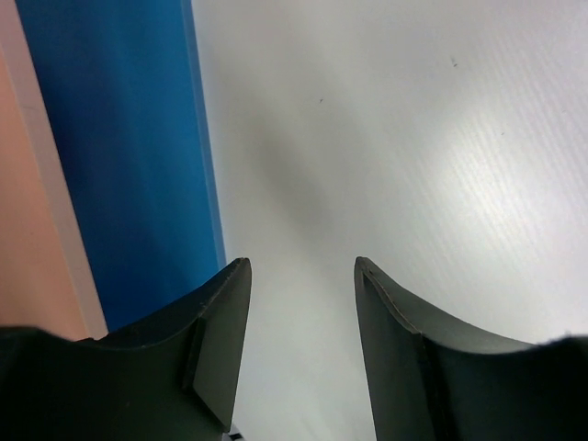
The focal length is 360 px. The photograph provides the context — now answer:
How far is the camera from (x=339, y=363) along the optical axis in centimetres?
32.1

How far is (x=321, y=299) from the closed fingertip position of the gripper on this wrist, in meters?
0.164

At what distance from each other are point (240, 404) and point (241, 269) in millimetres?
315

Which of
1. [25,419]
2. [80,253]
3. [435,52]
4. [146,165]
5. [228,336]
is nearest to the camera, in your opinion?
[25,419]

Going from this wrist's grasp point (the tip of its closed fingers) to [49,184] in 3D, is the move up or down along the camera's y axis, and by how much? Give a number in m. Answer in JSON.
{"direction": "up", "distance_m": 0.036}

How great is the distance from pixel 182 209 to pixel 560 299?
0.962 feet

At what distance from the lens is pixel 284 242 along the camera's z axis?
298 millimetres

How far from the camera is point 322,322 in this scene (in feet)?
1.024

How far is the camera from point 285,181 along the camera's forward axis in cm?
27.9

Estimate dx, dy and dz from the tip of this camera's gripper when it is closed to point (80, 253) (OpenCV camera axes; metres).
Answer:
(-0.113, -0.003, 0.034)

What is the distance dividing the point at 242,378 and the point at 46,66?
343mm

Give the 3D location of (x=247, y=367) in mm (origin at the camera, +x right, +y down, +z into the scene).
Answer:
(-52, 147, 361)

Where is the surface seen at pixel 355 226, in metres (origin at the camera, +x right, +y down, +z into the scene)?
(0.043, 0.004, 0.272)

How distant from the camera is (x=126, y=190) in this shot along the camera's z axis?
0.322 m

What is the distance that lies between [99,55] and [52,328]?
0.698ft

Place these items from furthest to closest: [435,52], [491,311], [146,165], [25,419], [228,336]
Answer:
1. [146,165]
2. [491,311]
3. [435,52]
4. [228,336]
5. [25,419]

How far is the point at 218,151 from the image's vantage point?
0.290m

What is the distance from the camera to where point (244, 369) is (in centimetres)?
36.4

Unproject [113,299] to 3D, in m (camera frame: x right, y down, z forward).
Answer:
(-0.195, 0.083, 0.375)

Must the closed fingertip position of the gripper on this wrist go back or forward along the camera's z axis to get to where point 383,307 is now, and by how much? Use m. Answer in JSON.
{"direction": "back", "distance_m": 0.055}

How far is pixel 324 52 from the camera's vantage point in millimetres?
239

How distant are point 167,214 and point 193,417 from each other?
0.855 feet

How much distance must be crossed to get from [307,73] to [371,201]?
0.331 feet

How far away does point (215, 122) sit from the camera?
0.926 ft

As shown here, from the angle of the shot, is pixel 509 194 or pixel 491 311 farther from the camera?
pixel 491 311
